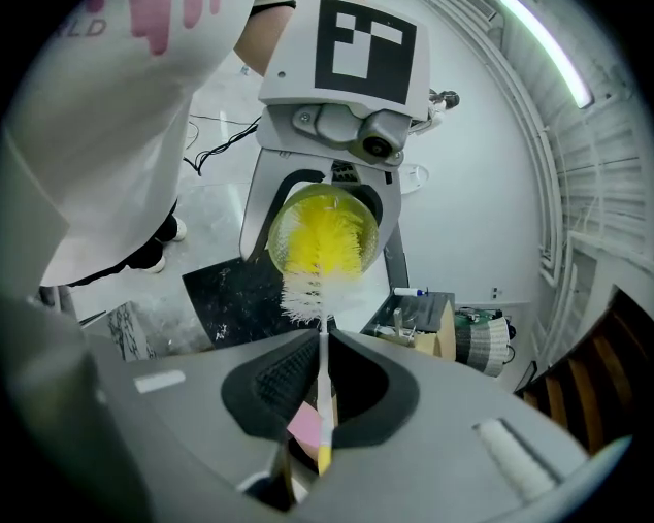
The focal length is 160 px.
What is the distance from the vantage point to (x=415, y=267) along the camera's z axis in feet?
7.45

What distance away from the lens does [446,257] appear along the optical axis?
1955mm

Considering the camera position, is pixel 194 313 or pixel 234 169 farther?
pixel 234 169

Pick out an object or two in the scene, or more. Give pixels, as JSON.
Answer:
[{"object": "brush", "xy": [314, 292]}]

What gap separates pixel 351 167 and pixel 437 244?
245.4cm

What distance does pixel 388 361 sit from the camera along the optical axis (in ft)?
0.21

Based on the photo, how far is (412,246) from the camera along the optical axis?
2.20 metres

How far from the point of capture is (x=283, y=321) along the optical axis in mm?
314

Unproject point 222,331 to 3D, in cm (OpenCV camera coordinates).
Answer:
(-18.1, 12.3, 23.1)

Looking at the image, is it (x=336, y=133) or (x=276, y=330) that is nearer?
(x=336, y=133)

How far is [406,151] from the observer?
180.0 centimetres

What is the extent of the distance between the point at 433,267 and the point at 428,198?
1023mm

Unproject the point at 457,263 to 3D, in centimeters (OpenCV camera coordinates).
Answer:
(188.7, 4.4, 187.8)

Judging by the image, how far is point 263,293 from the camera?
0.29 meters

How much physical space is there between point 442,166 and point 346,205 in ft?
8.11

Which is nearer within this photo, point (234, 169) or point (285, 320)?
point (285, 320)

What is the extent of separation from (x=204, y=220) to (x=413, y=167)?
2.45 m

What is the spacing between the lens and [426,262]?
2.15 meters
